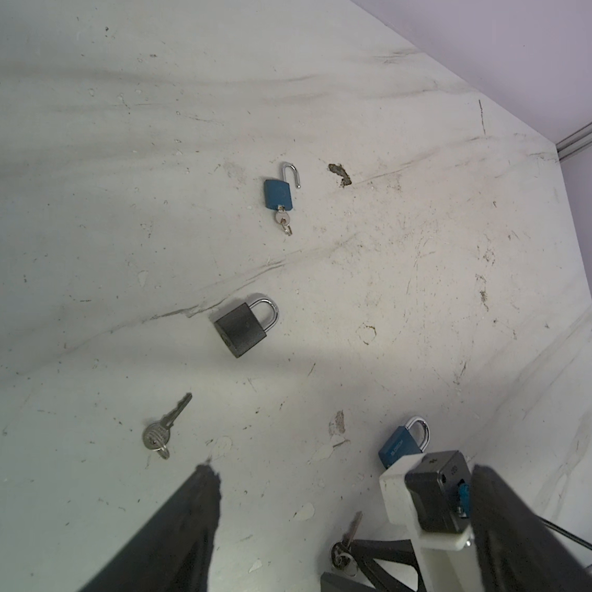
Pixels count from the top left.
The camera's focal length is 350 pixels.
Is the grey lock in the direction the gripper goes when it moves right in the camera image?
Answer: no
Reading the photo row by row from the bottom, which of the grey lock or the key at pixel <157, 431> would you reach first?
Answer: the key
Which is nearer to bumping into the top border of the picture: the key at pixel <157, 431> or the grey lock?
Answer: the grey lock
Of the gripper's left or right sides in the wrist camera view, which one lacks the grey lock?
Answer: right
